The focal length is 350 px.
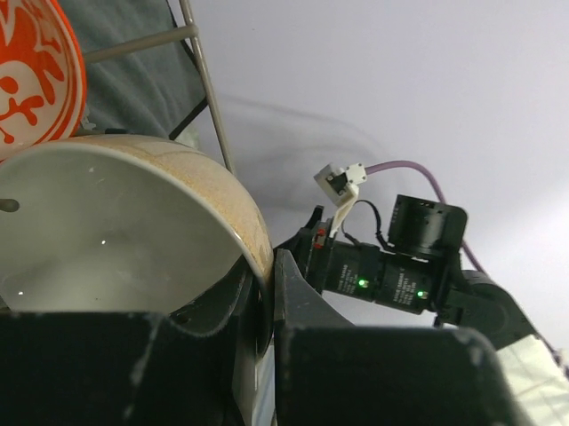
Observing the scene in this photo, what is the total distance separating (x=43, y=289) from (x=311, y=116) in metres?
0.394

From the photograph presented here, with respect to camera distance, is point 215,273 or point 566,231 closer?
point 215,273

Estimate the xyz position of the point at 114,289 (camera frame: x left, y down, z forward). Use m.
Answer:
(0.085, 0.037, 0.173)

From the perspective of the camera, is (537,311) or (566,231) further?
(537,311)

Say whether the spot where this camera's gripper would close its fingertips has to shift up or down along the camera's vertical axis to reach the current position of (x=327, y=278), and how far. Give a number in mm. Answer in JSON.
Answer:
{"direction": "down", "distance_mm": 47}

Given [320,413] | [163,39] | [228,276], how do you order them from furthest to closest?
1. [163,39]
2. [228,276]
3. [320,413]

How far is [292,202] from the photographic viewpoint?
54.4cm

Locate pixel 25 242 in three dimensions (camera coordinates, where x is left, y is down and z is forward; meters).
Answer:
(0.109, 0.012, 0.145)

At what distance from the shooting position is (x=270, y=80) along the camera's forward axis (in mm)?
465

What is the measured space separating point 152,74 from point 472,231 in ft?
1.583

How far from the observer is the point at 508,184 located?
47.4 cm

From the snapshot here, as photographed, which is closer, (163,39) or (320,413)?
(320,413)

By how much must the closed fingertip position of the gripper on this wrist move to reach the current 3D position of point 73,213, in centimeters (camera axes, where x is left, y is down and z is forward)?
(8.8, -1.8, 0.5)

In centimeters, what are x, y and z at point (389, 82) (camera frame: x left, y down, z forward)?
(-13.6, -16.9, 44.0)

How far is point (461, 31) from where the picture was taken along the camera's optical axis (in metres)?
0.401

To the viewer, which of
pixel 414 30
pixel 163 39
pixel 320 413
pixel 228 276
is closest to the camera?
pixel 320 413

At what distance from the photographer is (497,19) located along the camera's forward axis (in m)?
0.389

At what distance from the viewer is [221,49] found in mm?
457

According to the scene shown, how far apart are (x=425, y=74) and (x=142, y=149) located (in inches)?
16.31

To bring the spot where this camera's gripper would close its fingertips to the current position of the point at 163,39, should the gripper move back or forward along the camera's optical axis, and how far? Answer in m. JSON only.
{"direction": "forward", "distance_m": 0.030}

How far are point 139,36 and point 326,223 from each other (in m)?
0.285

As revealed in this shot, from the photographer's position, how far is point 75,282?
164 mm

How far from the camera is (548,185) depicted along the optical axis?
46.5 cm

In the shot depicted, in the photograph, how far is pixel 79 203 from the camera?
15.2 cm

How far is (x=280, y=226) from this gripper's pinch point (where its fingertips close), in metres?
0.419

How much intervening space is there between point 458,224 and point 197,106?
353 mm

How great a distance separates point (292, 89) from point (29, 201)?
383mm
